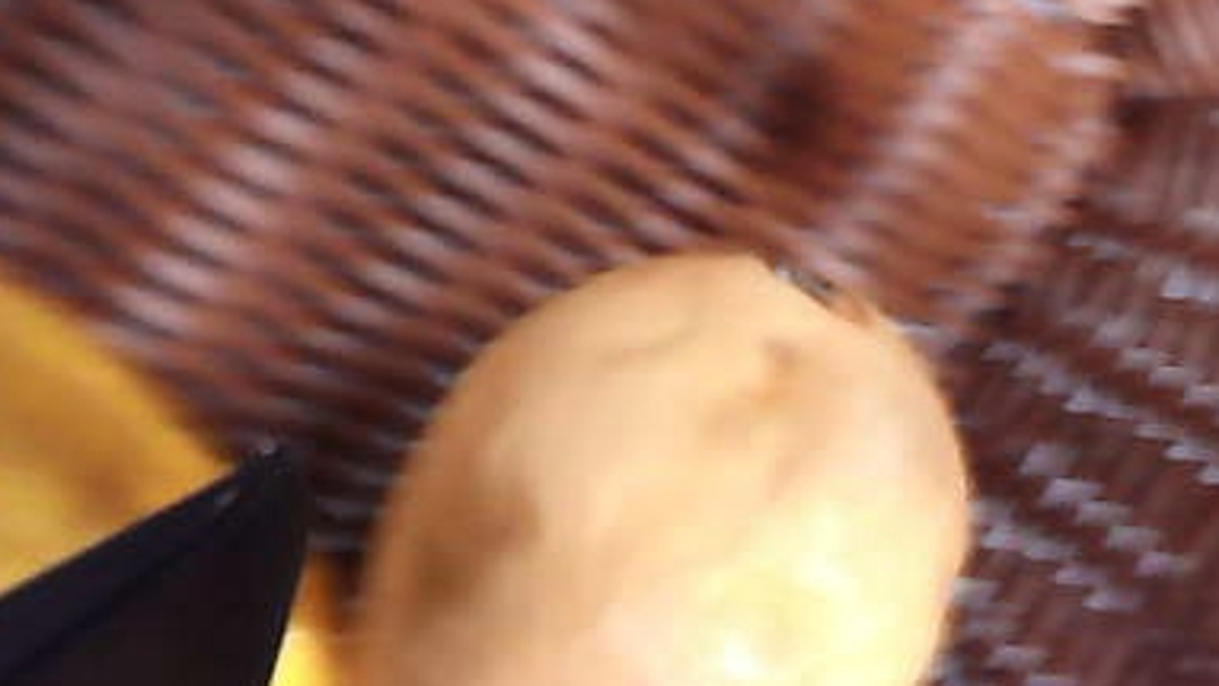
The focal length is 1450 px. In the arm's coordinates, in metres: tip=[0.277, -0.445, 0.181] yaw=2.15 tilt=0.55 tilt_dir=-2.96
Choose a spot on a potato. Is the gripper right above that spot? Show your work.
Potato: at (671, 537)
Going straight down, the gripper lands at: (759, 479)
Gap right in the picture ≈ -0.010 m
Gap up in the picture ≈ -0.006 m
Picture right, in the arm's axes = (cos(yaw), sin(yaw)) = (cos(2.15), sin(2.15)) = (-0.547, 0.837)
Picture up, in the arm's axes = (-sin(yaw), cos(yaw)) = (-0.837, -0.547)
Move = gap right · picture right + gap up · picture up = -0.010 · (-0.547, 0.837) + (-0.006) · (-0.837, -0.547) = (0.010, -0.005) m
Target = tip + move = (0.277, -0.445) + (0.010, -0.005) = (0.287, -0.450) m
Distance to move = √(0.010² + (-0.005)²) = 0.011 m
Lined up (within 0.02 m)? 0.011 < 0.02, so yes
